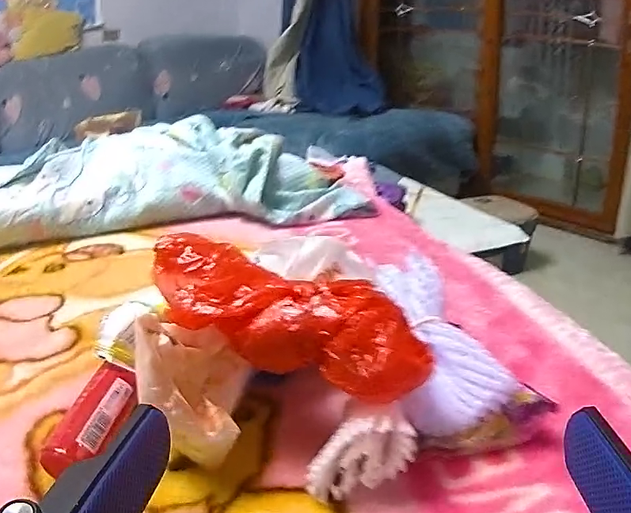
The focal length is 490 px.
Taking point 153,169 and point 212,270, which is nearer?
point 212,270

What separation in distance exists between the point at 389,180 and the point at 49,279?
1.01m

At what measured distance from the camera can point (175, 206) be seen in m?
0.60

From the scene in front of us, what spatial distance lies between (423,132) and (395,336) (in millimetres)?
2025

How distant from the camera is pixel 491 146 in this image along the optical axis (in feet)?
8.22

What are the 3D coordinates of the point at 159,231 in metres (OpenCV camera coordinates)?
(-0.195, -0.032, 0.584)

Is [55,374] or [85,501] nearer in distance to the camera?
[85,501]

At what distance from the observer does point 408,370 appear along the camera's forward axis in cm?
21.1

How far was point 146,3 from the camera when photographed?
110.30 inches

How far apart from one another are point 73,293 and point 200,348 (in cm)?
27.2

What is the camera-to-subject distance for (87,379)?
31.0 cm

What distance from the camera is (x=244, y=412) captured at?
28.2 centimetres

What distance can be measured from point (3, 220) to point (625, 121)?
7.910ft

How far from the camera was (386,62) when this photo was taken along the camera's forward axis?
112.25 inches

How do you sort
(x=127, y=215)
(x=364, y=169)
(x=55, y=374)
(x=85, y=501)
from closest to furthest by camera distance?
(x=85, y=501), (x=55, y=374), (x=127, y=215), (x=364, y=169)

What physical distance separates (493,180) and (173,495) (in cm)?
269.9

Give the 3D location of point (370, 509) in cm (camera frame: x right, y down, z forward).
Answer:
(2.5, 12.2, 21.1)

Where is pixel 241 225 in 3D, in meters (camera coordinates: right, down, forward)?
(-0.092, -0.039, 0.602)

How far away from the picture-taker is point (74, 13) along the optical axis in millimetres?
2451

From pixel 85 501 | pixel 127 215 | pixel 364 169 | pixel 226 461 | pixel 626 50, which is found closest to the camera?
pixel 85 501

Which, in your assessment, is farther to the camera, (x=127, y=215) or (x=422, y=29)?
(x=422, y=29)

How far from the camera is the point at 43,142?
2.23 m

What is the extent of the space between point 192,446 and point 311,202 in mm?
423
